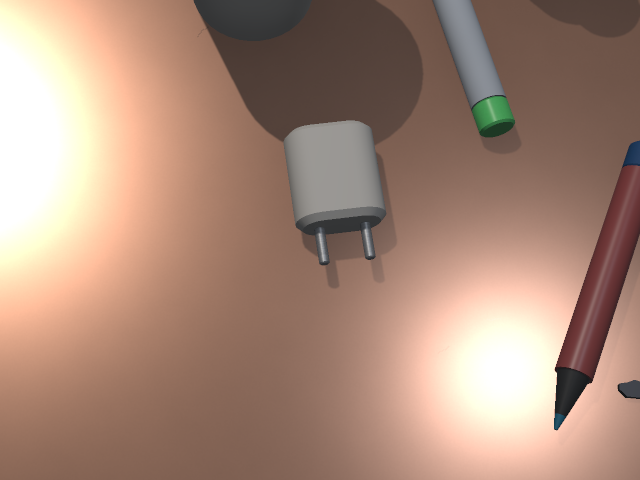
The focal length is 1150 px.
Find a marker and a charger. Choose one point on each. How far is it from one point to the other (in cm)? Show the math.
Marker: pixel (600, 289), depth ≈ 46.7 cm
Charger: pixel (335, 182), depth ≈ 47.0 cm
Offset in the image plane ≈ 11.6 cm
Depth offset = 47.0 − 46.7 = 0.3 cm
Total distance = √(offset in the image plane² + depth offset²) = √(11.6² + 0.3²) = 11.6 cm
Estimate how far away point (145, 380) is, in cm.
46.1
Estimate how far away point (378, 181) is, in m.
0.477
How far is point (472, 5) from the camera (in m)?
0.515
